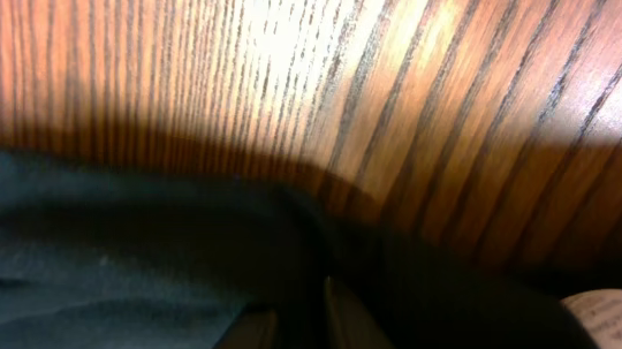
**After a vertical flip (top swapped with bottom), which half of the image would the part of the black fabric at (112, 263) be in, left or right?**
Left.

**If air were blown at the black fabric at (112, 263) from the photo's middle outward, which way would the black fabric at (112, 263) be pushed, right or left?**
Left.

